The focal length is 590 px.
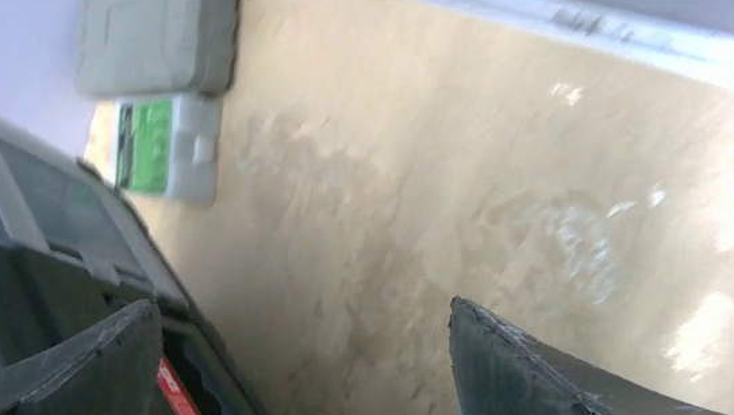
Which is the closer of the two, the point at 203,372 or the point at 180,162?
the point at 203,372

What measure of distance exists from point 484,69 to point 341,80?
0.350 ft

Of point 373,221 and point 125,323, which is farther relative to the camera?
point 373,221

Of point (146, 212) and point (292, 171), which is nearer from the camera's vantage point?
point (292, 171)

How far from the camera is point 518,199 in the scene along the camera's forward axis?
32.4 centimetres

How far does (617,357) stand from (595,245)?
0.179ft

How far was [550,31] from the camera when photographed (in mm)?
319

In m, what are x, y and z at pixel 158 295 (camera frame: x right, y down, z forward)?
(-0.095, 0.040, 0.258)

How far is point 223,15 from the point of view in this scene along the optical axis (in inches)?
17.84

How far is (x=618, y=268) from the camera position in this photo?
29.3 cm

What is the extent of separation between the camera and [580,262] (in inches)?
11.95

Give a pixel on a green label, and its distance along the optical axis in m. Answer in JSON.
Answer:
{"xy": [150, 146], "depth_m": 0.484}

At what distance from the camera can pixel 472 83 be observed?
1.129ft

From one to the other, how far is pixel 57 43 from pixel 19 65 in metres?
0.04

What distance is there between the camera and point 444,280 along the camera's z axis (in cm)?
35.0

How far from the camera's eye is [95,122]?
61.8cm

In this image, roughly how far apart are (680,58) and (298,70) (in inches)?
9.70

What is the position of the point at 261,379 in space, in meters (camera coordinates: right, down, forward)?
(-0.082, 0.131, 0.442)
